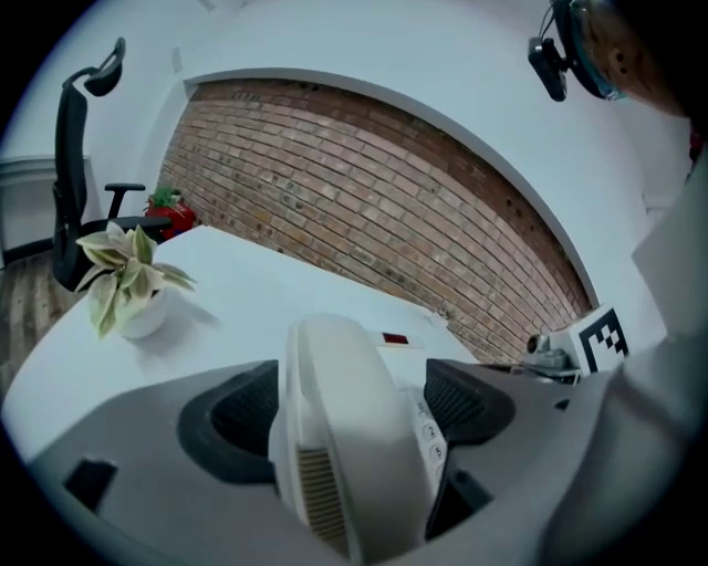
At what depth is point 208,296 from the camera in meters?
0.167

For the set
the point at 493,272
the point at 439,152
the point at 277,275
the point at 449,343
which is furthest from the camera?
the point at 493,272

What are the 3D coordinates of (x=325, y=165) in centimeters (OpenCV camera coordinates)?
(-12.2, -49.5, 62.1)

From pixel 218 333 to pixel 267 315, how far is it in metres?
0.067

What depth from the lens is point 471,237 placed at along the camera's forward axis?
61.8 cm

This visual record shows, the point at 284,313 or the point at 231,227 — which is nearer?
the point at 284,313

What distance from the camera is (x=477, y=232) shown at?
60.9cm

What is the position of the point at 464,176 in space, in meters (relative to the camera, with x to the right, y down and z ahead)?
(0.457, -0.440, 0.556)

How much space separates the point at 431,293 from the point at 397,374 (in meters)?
0.649

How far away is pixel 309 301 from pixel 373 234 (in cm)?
47.7

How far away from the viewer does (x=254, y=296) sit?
218 millimetres

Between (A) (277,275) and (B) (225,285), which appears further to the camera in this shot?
(A) (277,275)

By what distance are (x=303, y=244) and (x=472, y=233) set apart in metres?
0.742

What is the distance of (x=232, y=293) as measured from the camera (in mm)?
197

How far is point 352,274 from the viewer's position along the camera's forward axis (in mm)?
727

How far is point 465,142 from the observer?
462mm

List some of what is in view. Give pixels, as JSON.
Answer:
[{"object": "handset", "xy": [344, 426]}]

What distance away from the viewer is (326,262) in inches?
28.64
